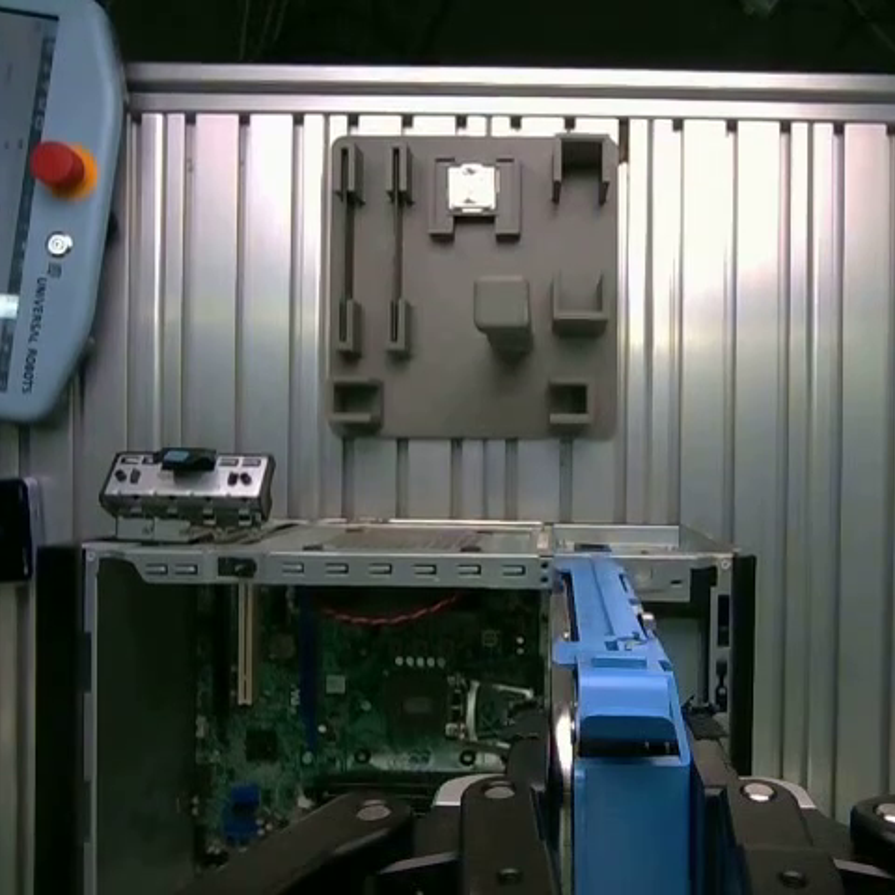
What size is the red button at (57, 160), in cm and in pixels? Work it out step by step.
Actual span ≈ 3.0 cm
Edge pixels: (57, 142), (57, 189)
Apparent span = 189 − 142 = 47 px
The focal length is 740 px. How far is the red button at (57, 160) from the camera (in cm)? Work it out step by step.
Depth = focal length × actual span / apparent span = 740 × 3.0 / 47 = 47.2 cm
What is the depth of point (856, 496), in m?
0.54
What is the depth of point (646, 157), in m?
0.54
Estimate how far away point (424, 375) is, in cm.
53.1
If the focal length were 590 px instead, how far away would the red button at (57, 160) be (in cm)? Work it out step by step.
Depth = focal length × actual span / apparent span = 590 × 3.0 / 47 = 37.7 cm
